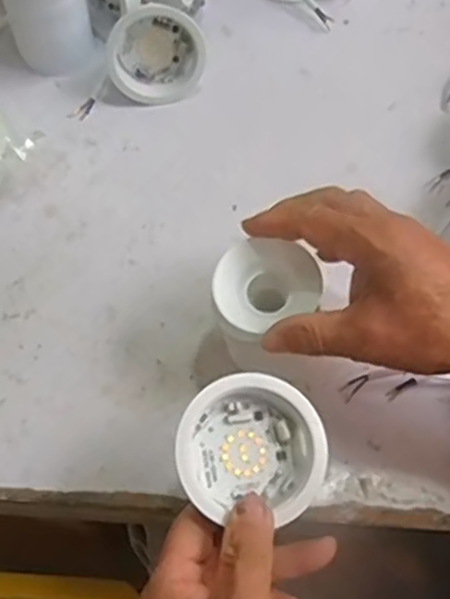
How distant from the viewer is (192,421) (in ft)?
1.094

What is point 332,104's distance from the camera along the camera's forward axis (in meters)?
0.547

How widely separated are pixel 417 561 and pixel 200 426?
11.56 inches

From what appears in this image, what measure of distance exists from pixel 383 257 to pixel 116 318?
20.3 cm

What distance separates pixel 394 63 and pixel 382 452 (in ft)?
1.029

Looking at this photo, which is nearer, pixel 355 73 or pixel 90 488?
pixel 90 488

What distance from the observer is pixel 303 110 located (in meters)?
0.545

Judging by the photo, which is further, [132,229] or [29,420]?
[132,229]

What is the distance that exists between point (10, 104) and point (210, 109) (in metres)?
0.153

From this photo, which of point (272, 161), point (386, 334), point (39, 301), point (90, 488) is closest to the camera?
point (386, 334)

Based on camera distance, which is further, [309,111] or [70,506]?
[309,111]

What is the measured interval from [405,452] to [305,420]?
4.39 inches

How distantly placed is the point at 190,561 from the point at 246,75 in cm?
38.5

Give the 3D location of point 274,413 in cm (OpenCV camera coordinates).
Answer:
(2.5, 5.8, 35.7)

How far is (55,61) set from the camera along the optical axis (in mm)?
560

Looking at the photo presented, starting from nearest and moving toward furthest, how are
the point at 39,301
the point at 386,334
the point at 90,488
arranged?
the point at 386,334 < the point at 90,488 < the point at 39,301

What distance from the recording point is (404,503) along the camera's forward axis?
407 mm

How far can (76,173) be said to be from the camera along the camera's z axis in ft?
1.715

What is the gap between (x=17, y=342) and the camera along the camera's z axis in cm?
46.5

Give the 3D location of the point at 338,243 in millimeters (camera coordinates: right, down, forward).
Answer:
(55, -27, 346)

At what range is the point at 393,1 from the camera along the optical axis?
1.948 ft

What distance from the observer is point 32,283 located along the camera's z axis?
0.484 metres

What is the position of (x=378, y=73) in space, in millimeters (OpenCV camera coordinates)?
(120, -176, 560)
